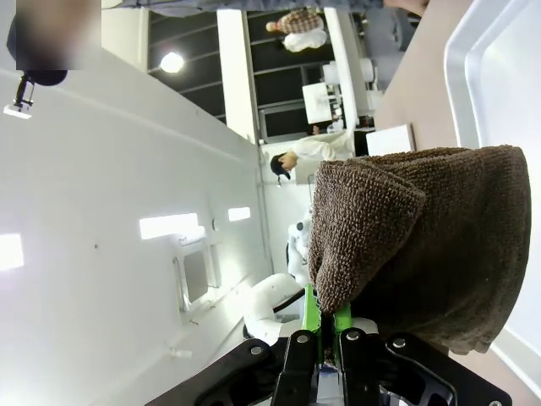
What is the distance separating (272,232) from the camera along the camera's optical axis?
18.994 feet

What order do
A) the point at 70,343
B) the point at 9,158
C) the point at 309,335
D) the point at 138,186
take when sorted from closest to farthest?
the point at 309,335, the point at 9,158, the point at 70,343, the point at 138,186

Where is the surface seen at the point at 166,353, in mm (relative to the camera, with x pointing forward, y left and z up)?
(2468, 892, -1256)

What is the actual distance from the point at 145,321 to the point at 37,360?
3.624 ft

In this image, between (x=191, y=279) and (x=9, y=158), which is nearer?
(x=9, y=158)

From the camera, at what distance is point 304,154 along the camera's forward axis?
8.167 feet

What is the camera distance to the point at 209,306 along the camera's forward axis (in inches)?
133.89

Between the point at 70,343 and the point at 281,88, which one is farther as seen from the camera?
the point at 281,88

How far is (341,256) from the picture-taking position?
108 millimetres

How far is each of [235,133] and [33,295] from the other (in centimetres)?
427.0

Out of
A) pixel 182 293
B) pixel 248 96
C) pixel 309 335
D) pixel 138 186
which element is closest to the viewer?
pixel 309 335

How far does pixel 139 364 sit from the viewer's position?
2.088 meters

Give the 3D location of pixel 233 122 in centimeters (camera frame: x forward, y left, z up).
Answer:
(563.5, 60.9, 170.1)

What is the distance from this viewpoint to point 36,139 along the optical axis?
1450mm

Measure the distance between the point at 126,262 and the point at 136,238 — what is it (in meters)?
0.245

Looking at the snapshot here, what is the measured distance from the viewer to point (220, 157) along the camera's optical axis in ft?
14.152

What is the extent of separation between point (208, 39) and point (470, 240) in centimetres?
650.3

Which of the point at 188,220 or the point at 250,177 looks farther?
the point at 250,177

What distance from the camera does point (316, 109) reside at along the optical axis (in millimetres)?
5084

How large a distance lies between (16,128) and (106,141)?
83.6 centimetres

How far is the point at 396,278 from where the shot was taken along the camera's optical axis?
118 mm

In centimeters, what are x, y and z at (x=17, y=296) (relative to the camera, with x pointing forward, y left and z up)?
(121.8, 132.6, -44.8)

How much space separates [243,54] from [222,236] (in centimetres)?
365.7
